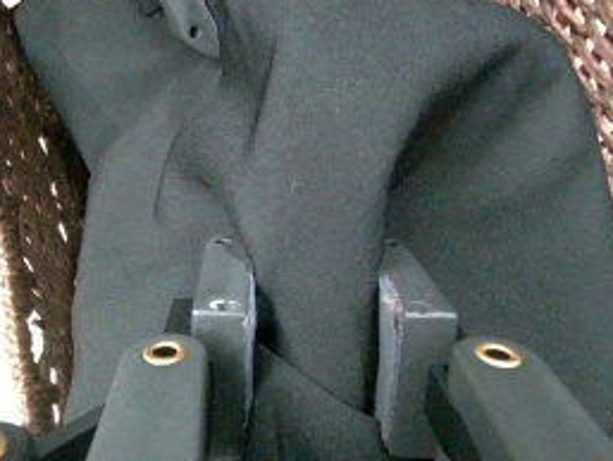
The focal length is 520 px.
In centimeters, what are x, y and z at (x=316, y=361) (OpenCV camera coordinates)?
(0.1, 2.1, 8.4)

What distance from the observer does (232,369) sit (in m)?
0.076

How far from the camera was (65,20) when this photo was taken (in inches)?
6.50

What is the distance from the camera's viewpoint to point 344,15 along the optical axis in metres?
0.095

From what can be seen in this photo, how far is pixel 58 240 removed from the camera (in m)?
0.225

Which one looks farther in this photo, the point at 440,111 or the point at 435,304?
the point at 440,111

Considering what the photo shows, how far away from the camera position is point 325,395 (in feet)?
0.270

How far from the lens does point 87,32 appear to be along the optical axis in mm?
162

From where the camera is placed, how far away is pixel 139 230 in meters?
0.133

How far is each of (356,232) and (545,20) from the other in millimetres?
227

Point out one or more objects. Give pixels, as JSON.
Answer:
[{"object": "cloth", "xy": [411, 125]}]

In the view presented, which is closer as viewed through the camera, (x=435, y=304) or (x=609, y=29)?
(x=435, y=304)

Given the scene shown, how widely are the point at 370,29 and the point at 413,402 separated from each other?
64mm

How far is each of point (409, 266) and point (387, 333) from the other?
1.3cm

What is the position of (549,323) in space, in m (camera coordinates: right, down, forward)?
(0.050, 0.019, 0.113)

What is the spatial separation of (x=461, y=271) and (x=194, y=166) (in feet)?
0.210

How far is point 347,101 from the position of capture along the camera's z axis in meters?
0.092

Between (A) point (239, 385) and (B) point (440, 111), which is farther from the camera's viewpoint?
(B) point (440, 111)
